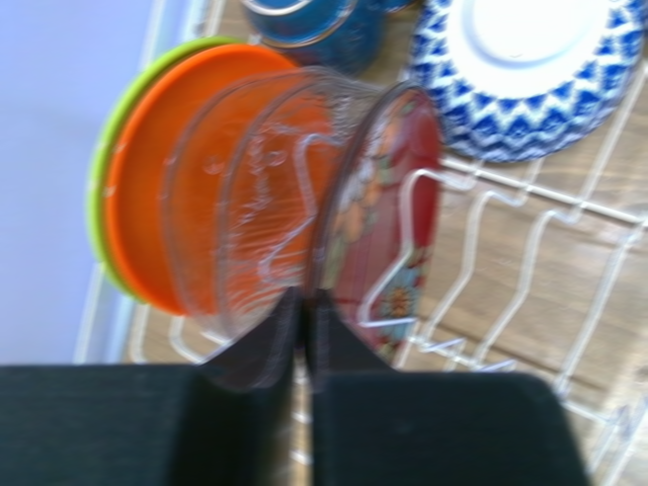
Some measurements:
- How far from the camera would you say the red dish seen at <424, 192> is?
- 22.9 centimetres.
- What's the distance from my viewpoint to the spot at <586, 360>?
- 24.2 centimetres.
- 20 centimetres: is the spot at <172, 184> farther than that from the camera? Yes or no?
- No.
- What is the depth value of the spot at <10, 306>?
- 29.4 centimetres.
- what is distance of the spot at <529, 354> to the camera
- 25.2 centimetres.
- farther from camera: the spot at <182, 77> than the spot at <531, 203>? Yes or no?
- No.
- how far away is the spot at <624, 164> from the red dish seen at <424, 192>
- 11.8 centimetres.
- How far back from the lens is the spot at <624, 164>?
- 22.8 centimetres.
